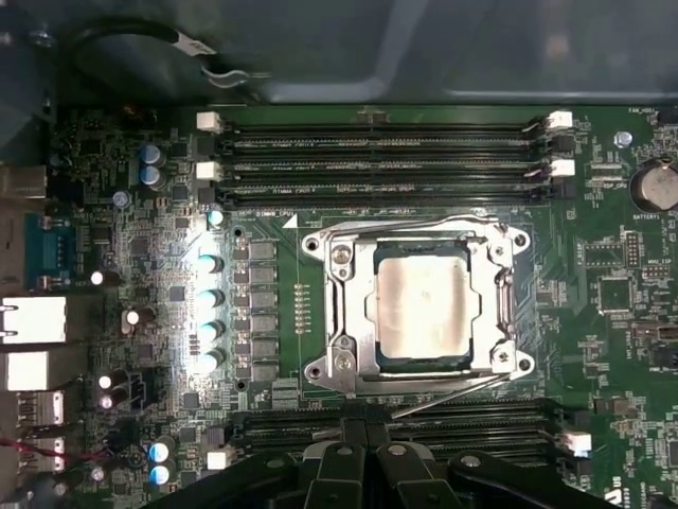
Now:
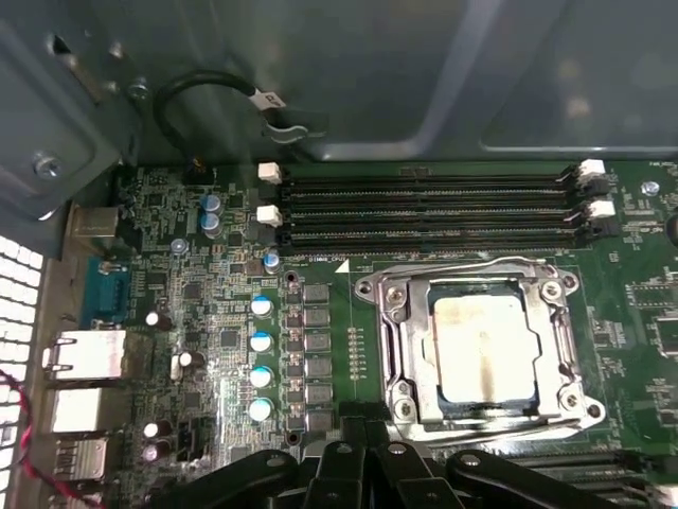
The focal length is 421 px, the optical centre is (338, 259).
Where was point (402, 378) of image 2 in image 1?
[343, 333]
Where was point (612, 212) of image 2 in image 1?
[572, 172]
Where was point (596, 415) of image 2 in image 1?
[526, 368]
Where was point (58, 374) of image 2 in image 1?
[5, 340]
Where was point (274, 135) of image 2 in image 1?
[212, 79]
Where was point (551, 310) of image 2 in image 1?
[496, 270]
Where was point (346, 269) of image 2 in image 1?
[294, 225]
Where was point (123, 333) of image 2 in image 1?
[63, 300]
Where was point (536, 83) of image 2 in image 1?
[499, 32]
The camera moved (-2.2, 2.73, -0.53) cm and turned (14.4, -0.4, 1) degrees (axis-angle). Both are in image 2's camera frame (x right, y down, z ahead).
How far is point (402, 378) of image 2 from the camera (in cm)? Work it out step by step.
Same point in image 1: (343, 333)
Lens distortion: small
Without the rotation = (343, 333) rotated by (-14.4, 0.4, -1) degrees = (349, 450)
Parallax in y = 450 - 378 = 72 px
Pixels from centre = 450 - 259 = 191 px
Depth = (focal length · move down - pixels from centre · move ahead) / parallax = (421 · 2.73 - 191 · (-0.53)) / 72 = (1149.33 - (-101.23)) / 72 = 1250.56 / 72 = 17.4 cm
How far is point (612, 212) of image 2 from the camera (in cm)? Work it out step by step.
Same point in image 1: (572, 172)
Lens distortion: small
Without the rotation = (572, 172) rotated by (-14.4, 0.4, -1) degrees = (570, 275)
Parallax in y = 275 - 212 = 63 px
Pixels from centre = 275 - 259 = 16 px
Depth = (focal length · move down - pixels from centre · move ahead) / parallax = (421 · 2.73 - 16 · (-0.53)) / 63 = (1149.33 - (-8.48)) / 63 = 1157.81 / 63 = 18.4 cm
